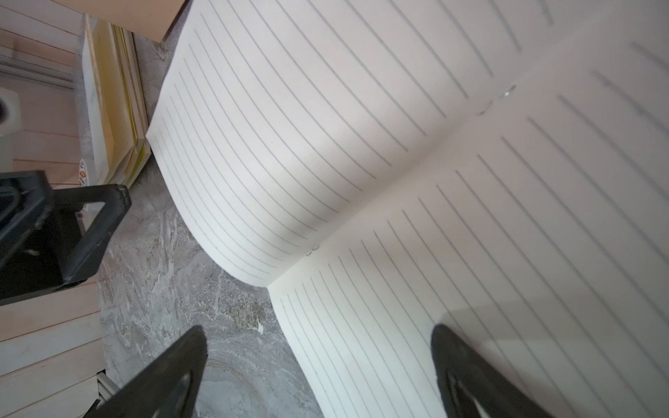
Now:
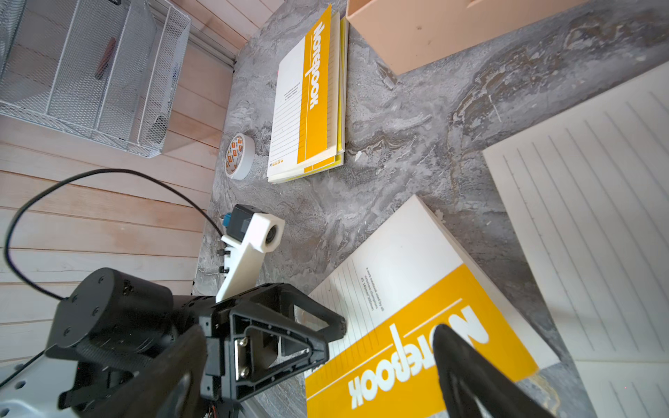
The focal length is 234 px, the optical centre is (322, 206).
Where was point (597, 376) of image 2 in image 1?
[314, 263]
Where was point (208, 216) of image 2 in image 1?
hidden
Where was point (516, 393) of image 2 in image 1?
on the gripper
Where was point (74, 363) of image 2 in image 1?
out of view
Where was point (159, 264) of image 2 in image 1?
[53, 332]
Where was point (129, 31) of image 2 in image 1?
out of view
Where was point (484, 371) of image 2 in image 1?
on the gripper
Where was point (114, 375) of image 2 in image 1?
out of view
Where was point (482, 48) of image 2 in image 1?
out of view
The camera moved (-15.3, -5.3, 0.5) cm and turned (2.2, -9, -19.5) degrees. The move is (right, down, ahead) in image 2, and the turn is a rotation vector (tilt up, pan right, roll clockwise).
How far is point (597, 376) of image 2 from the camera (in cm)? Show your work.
In image 1: (314, 263)
Lens distortion: small, but non-square pixels can throw off triangulation
Depth by eye ≈ 13.5 cm
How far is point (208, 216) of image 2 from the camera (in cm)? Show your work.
In image 1: hidden, so can't triangulate
Depth by eye ≈ 62.0 cm
